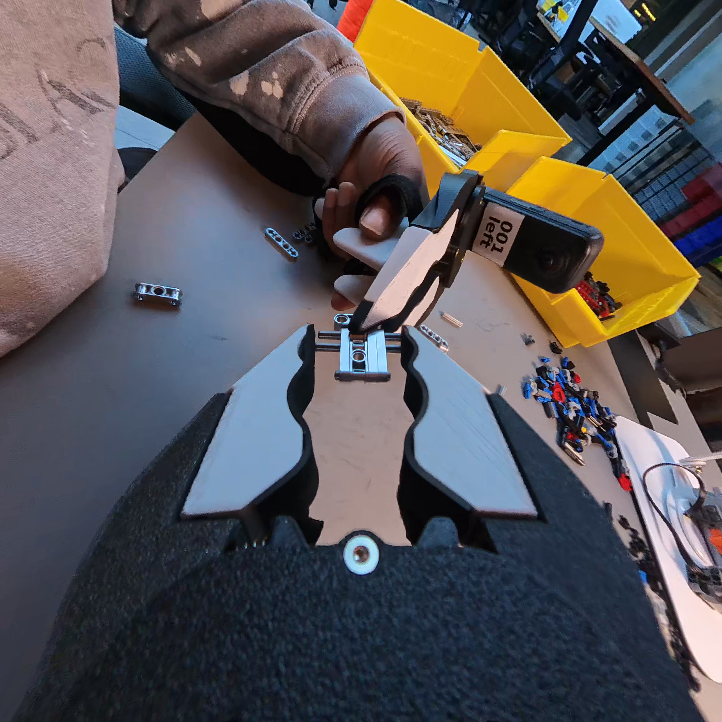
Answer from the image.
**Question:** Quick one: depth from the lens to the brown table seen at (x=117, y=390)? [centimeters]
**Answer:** 15.1 centimeters or so.

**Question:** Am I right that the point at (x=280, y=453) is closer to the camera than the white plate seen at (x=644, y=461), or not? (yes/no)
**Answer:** Yes.

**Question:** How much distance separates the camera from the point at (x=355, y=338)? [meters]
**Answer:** Maybe 0.142 meters.

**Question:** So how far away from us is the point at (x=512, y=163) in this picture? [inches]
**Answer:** Roughly 16.0 inches from the viewpoint.

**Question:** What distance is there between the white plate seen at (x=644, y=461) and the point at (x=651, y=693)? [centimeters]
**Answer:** Straight line: 41.8 centimeters.

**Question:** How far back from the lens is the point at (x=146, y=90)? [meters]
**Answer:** Close to 0.280 meters.

